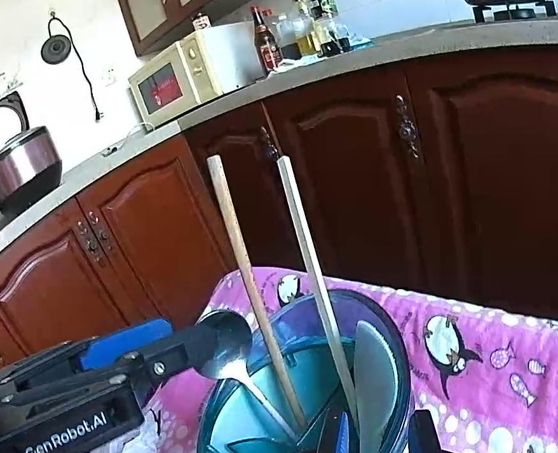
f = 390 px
Query: quick q: pixel (x=105, y=118) under 200 cm from the cam?
Result: Yep
Query: Can you estimate how far pixel (x=251, y=190) is from pixel (x=192, y=298)?
Result: 41.8 cm
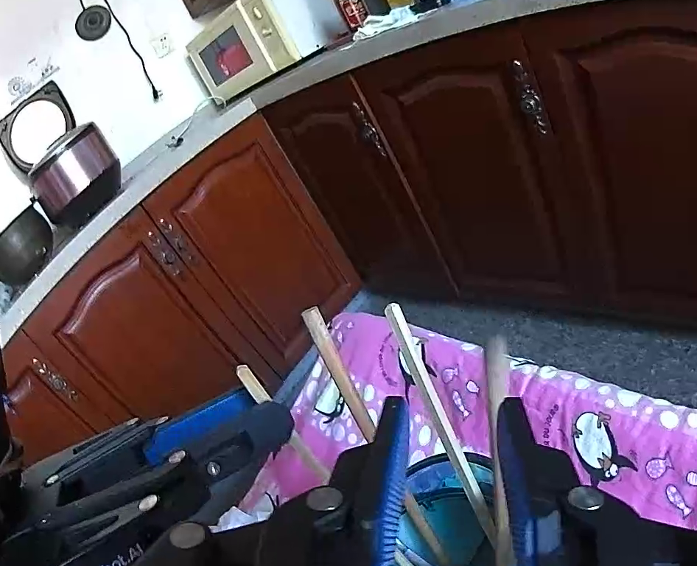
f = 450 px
Query: quick q: pixel (x=368, y=393) under 100 cm from the cam?
Result: Yep
Query: Can you estimate how far pixel (x=159, y=435) is from pixel (x=368, y=393)?
Result: 27.2 cm
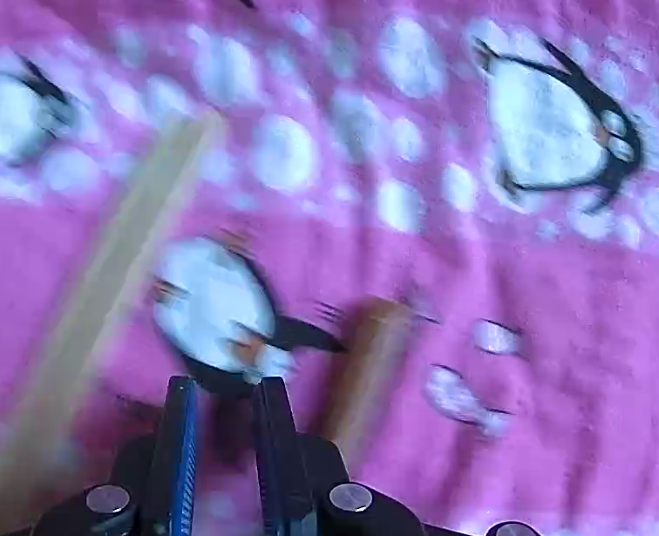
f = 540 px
Query: quick q: pixel (x=578, y=50) under 34 cm from the cam?
Result: Yep
Query: Can you estimate how far pixel (x=35, y=294) is from pixel (x=216, y=202)?
Result: 6.4 cm
